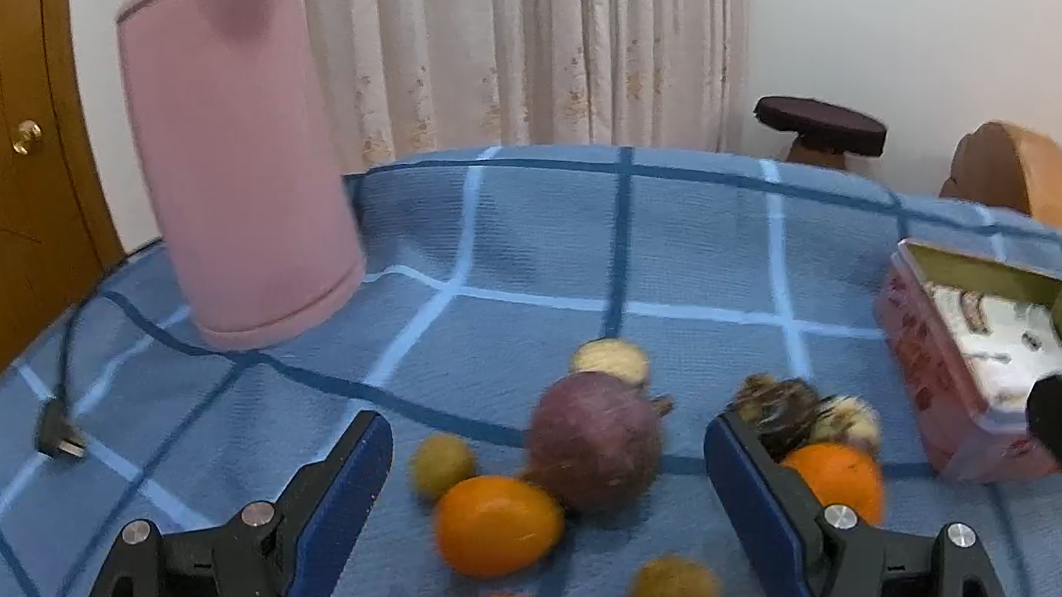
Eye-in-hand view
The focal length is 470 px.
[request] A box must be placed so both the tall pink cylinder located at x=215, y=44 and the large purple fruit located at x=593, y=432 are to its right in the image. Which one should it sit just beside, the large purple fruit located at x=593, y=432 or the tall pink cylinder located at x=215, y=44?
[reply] the tall pink cylinder
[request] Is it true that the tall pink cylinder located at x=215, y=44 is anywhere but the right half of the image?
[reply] yes
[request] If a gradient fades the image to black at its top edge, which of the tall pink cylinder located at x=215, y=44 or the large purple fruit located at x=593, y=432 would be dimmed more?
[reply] the tall pink cylinder
